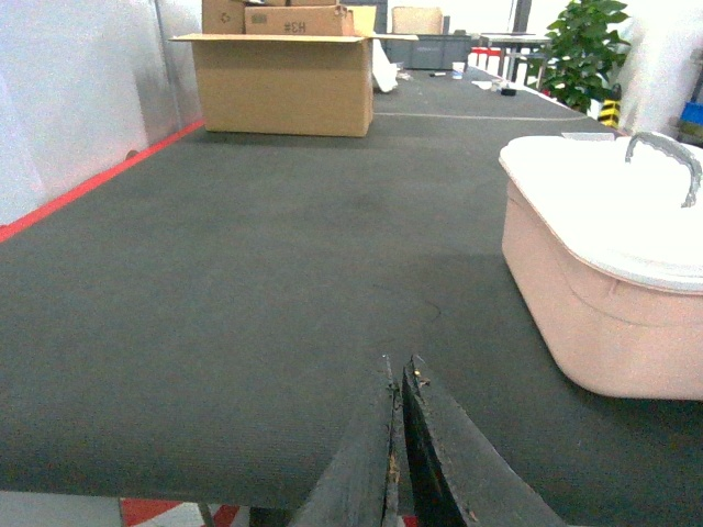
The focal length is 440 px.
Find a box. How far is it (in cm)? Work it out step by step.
Location: (223, 15)
Opposite edges: (202, 17), (243, 17)
Size in pixels = 243 - 202 = 41 px
Actual size ≈ 11.1 cm
Depth = focal length · actual size / size in pixels = 440 · 11.1 / 41 = 119.1 cm
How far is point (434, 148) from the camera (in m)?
1.13
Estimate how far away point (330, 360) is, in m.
0.43
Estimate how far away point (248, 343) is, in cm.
45.4
